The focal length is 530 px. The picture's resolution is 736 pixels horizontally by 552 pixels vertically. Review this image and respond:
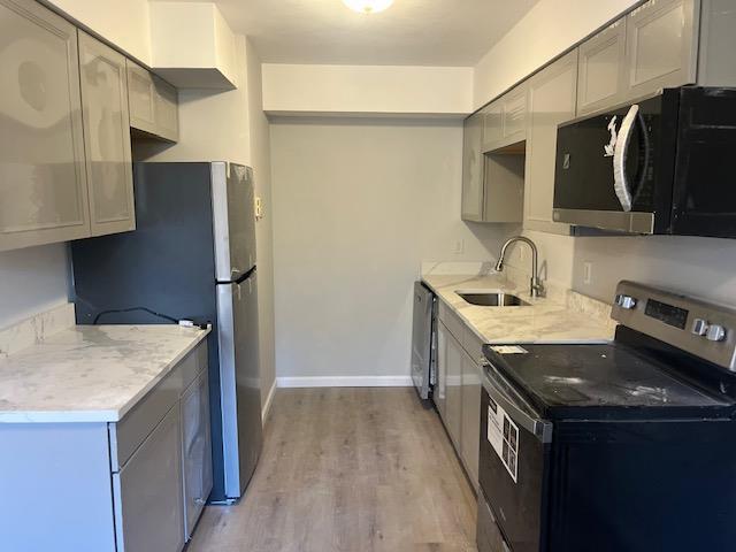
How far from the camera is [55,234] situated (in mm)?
1756

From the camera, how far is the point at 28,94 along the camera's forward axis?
5.27 ft

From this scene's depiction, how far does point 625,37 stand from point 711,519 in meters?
1.50

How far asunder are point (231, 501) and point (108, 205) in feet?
5.04

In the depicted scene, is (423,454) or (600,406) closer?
(600,406)

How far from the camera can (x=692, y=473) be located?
1.42 meters

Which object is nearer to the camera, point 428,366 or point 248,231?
point 248,231

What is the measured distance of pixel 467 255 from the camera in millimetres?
4191

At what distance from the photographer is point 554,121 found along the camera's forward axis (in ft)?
7.59

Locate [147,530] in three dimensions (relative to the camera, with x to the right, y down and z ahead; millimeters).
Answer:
(-717, 829, 1723)

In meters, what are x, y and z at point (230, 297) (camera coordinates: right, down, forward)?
(-0.64, 0.10, 2.45)

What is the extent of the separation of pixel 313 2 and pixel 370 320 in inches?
95.8

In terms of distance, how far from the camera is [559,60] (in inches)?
90.4

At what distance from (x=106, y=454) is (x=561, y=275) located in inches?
93.2

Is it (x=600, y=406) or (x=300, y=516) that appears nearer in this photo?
(x=600, y=406)

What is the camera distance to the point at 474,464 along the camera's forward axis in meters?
2.52

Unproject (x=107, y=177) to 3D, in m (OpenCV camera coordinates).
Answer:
(-1.04, -0.39, 2.11)

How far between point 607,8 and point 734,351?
123 cm

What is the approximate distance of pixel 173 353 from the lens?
79.4 inches

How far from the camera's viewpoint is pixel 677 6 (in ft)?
4.84

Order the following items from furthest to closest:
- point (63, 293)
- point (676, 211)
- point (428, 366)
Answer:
point (428, 366)
point (63, 293)
point (676, 211)

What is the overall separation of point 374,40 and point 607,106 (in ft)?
5.30

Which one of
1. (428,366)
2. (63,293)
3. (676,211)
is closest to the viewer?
(676,211)
